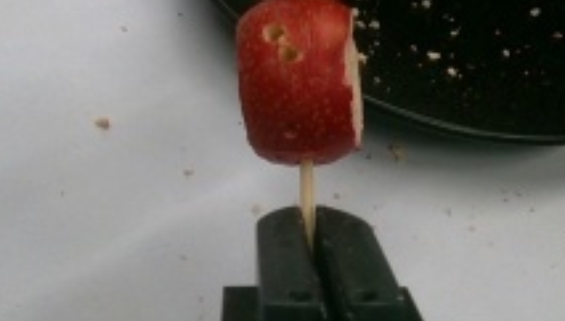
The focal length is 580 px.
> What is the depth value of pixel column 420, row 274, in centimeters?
~16.9 cm.
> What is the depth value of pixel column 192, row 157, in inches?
~7.1 in.
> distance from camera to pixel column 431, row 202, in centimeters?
~18.9 cm.
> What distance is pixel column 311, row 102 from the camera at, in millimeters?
~91 mm.
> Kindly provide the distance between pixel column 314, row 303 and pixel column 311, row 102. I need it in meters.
~0.032 m.
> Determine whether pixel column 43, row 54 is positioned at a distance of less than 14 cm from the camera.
No.
